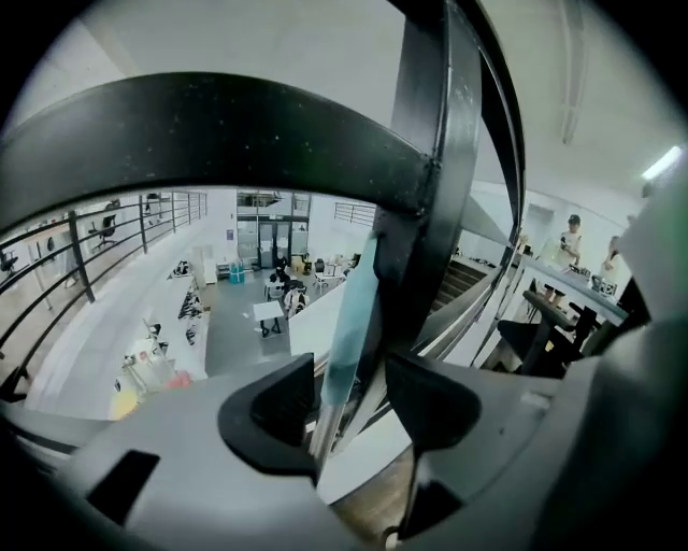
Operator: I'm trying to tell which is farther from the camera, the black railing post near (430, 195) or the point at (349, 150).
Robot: the black railing post near (430, 195)
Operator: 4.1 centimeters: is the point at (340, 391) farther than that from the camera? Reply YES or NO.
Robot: YES
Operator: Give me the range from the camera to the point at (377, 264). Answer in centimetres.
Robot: 9.6 centimeters
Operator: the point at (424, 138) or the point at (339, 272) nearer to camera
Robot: the point at (424, 138)
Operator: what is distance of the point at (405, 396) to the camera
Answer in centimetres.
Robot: 6.9 centimeters
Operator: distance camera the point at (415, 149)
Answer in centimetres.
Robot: 6.1 centimeters
